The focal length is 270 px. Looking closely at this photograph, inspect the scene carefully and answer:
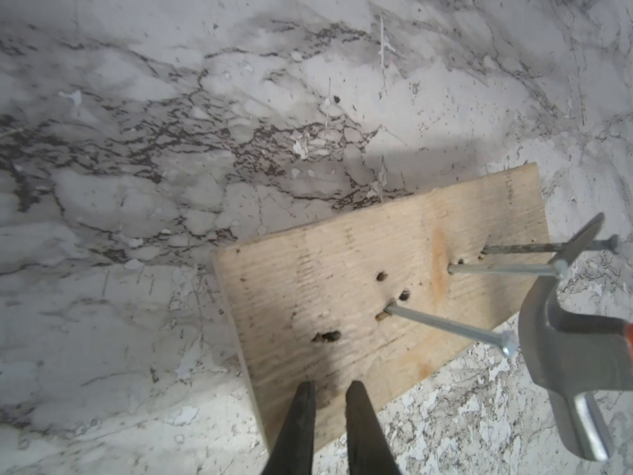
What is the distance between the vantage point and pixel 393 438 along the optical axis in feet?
0.535

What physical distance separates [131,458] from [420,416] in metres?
0.159

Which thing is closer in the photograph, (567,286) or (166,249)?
(166,249)

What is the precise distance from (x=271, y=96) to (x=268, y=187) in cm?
4.4

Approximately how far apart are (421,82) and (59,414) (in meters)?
0.245

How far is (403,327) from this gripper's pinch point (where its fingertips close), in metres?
0.041

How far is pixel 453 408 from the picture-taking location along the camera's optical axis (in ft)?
0.606

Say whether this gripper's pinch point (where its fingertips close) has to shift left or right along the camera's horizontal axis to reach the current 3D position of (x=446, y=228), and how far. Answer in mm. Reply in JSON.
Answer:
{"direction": "right", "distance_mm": 59}

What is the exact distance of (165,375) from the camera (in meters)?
0.115

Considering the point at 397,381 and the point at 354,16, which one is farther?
the point at 354,16

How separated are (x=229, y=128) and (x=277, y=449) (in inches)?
4.73

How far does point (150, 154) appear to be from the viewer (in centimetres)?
11.6

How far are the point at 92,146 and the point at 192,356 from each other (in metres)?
0.090

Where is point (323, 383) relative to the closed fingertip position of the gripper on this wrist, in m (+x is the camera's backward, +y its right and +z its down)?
(-0.003, -0.001, -0.002)

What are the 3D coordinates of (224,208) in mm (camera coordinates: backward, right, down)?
(-127, -42, -13)

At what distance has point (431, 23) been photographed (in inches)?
7.33

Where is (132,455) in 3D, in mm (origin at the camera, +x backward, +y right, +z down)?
(-109, -75, 83)

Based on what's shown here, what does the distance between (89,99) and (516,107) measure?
29.2cm

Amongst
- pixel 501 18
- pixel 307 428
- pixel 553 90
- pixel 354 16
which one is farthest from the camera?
pixel 553 90

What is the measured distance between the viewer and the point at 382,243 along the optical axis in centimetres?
11.0

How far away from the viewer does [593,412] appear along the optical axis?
114 mm

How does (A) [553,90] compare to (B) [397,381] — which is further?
(A) [553,90]

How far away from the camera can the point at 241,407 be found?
127 mm

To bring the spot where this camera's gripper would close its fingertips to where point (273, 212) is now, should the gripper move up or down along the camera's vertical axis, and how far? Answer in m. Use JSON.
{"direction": "up", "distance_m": 0.064}

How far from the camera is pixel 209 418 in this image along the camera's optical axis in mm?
121

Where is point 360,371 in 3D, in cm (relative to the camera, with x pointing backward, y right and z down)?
(-10.2, 1.7, 4.9)

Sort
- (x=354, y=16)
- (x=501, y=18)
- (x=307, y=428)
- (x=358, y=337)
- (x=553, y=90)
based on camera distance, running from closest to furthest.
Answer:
1. (x=307, y=428)
2. (x=358, y=337)
3. (x=354, y=16)
4. (x=501, y=18)
5. (x=553, y=90)
